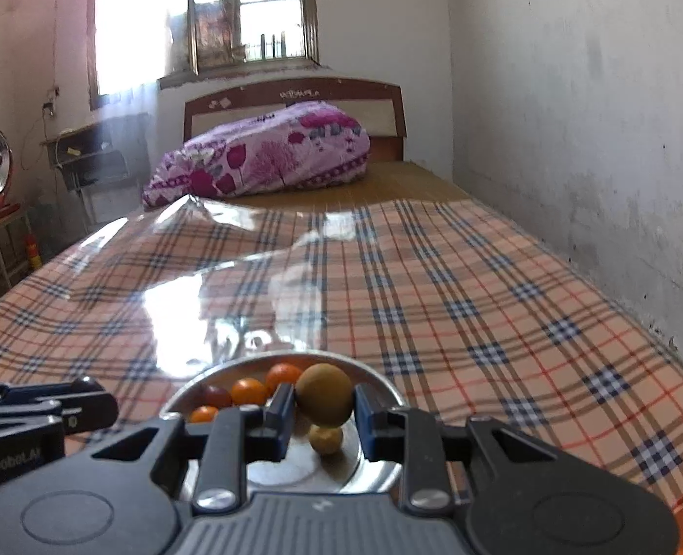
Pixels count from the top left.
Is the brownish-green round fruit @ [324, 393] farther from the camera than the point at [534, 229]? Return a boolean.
False
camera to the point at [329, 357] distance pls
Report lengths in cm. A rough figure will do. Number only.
35
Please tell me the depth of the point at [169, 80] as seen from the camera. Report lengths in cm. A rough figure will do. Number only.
177
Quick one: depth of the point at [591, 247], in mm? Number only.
996
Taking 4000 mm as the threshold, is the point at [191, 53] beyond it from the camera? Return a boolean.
False
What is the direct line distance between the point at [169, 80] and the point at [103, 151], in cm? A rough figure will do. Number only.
59
